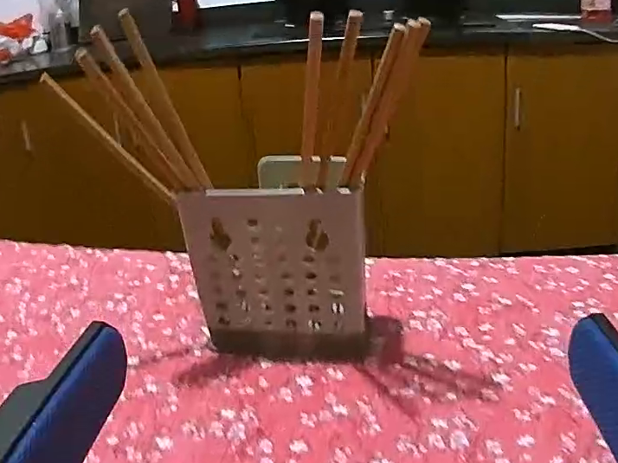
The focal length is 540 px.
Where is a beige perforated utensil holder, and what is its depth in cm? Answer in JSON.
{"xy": [274, 257], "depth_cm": 37.1}
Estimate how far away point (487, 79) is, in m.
1.454
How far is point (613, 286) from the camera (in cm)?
46.0
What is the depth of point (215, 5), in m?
1.967
